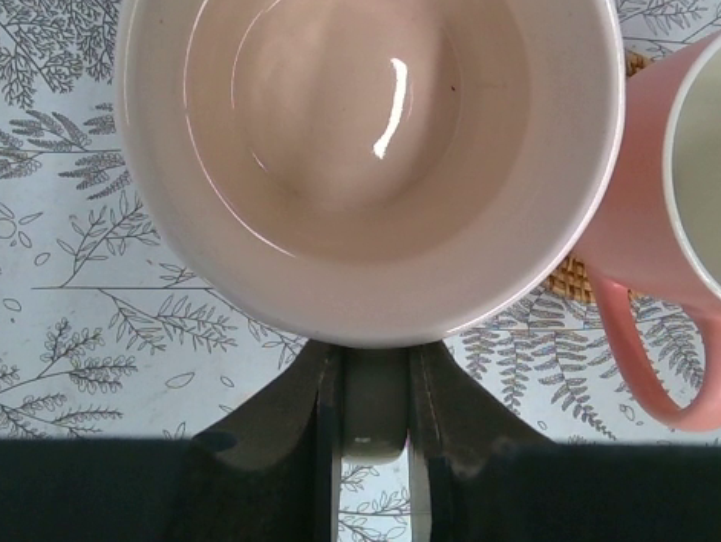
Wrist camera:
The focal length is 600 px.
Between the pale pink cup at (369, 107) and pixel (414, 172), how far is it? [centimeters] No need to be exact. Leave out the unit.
2
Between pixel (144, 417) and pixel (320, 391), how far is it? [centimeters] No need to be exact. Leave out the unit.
17
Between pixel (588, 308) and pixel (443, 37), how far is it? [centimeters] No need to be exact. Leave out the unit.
16
